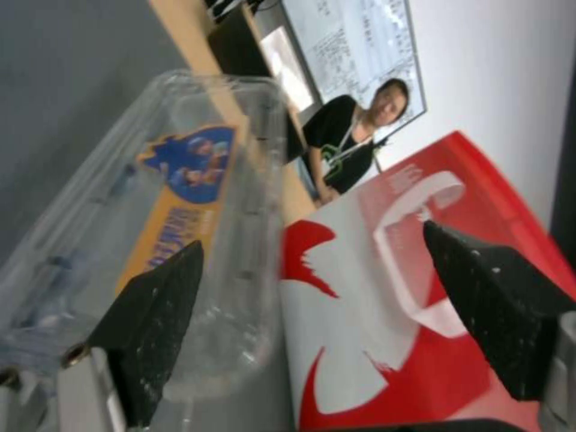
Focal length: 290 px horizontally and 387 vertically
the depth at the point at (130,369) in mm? 72 millimetres.
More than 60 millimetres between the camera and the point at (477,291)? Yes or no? Yes.
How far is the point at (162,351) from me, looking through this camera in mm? 89 millimetres.
